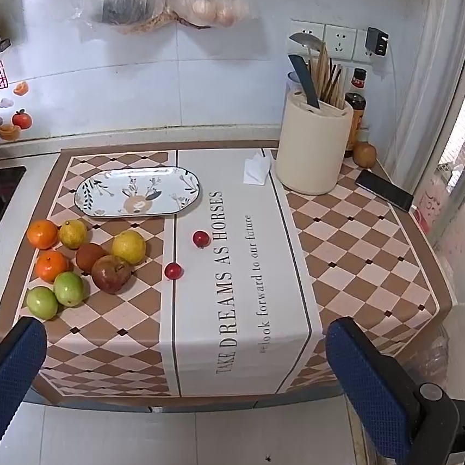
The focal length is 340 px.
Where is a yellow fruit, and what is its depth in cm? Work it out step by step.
Location: (129, 245)
Endpoints: (114, 238), (145, 253)
Apparent size = sqrt((145 - 114)**2 + (253 - 238)**2) = 34 px
Real size ~ 6.3 cm
Depth = focal length * real size / apparent size = 340 * 6.3 / 34 = 63.0 cm
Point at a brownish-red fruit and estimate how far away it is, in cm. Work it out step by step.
Location: (111, 272)
Endpoints: (99, 287), (121, 258)
Apparent size = sqrt((121 - 99)**2 + (287 - 258)**2) = 36 px
Real size ~ 6.3 cm
Depth = focal length * real size / apparent size = 340 * 6.3 / 36 = 59.5 cm
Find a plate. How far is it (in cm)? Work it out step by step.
Location: (168, 188)
Endpoints: (75, 194), (199, 189)
Apparent size = sqrt((199 - 75)**2 + (194 - 189)**2) = 124 px
Real size ~ 28.4 cm
Depth = focal length * real size / apparent size = 340 * 28.4 / 124 = 77.9 cm
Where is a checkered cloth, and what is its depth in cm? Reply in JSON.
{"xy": [101, 351], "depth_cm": 53.1}
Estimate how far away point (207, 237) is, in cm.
64.7
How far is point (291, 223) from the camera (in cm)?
68.5
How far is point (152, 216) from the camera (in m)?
0.697
